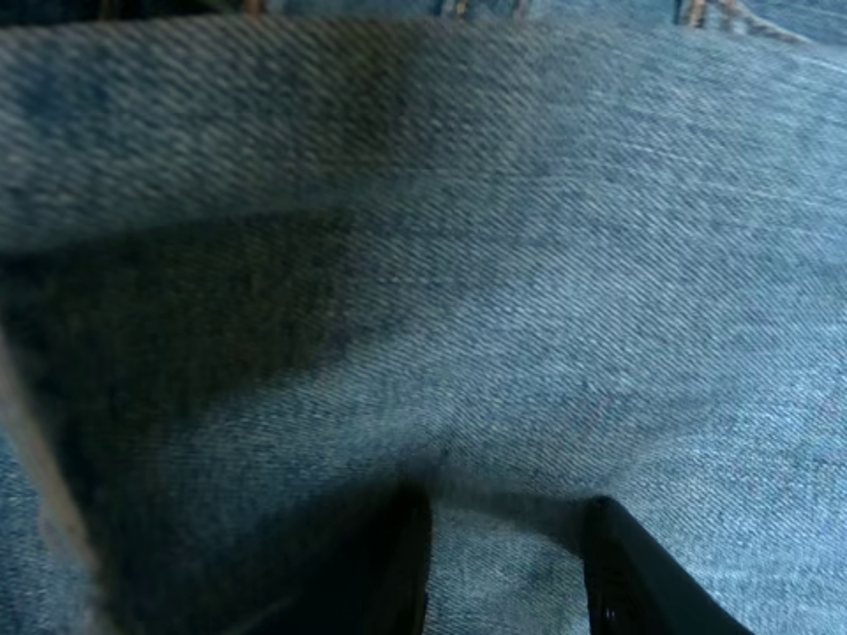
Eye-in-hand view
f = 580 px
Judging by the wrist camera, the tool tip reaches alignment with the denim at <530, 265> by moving up.
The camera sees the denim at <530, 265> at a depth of 9 centimetres.
